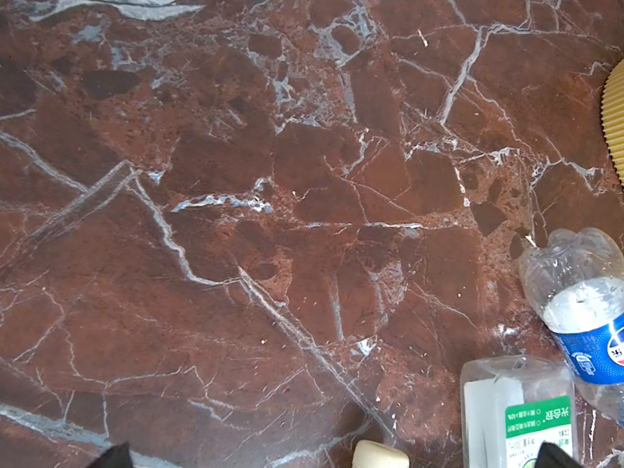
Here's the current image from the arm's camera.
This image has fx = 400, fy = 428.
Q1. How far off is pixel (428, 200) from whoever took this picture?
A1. 275 mm

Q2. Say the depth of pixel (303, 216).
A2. 248 mm

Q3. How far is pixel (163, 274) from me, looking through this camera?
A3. 223 mm

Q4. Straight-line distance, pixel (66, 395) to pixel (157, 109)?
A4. 146 mm

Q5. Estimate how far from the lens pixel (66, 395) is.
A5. 207 mm

